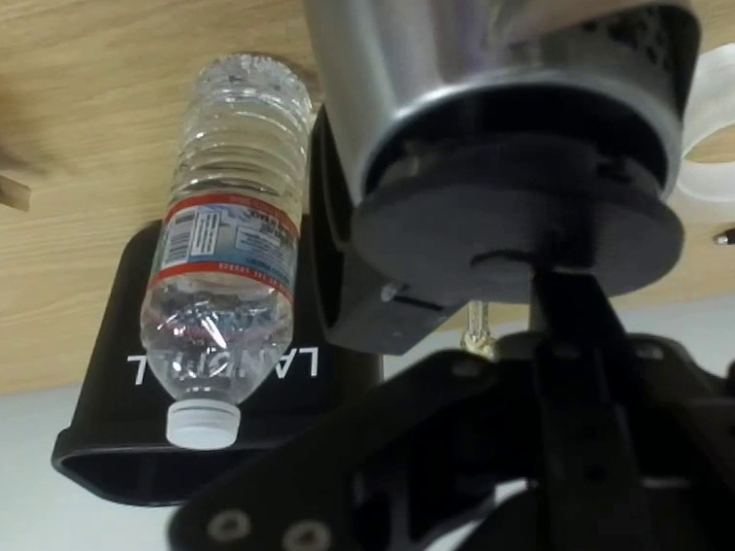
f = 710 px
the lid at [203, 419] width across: 1.1 inches
